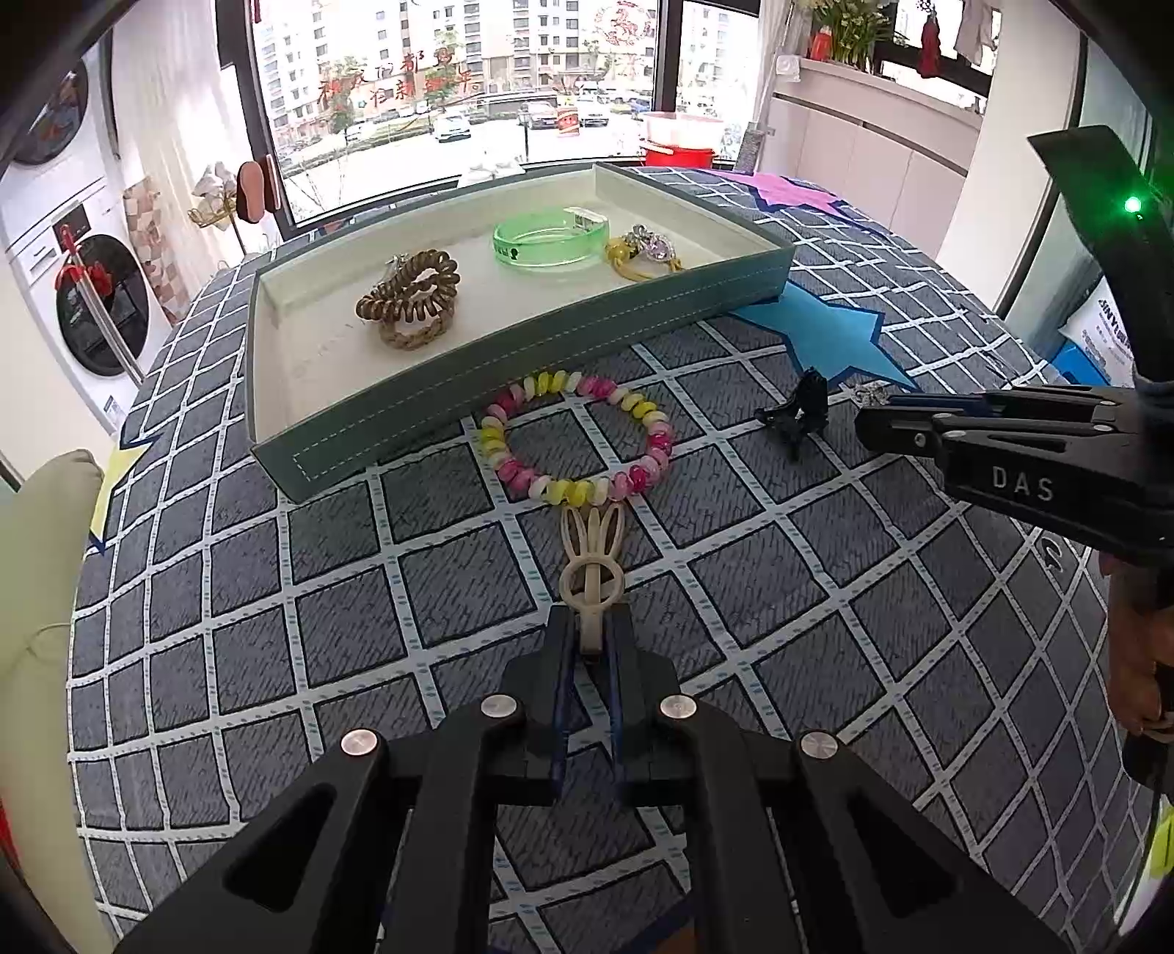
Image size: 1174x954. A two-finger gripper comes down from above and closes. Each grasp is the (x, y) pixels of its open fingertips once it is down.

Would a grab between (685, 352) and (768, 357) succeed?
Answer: No

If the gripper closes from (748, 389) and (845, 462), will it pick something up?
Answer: Yes

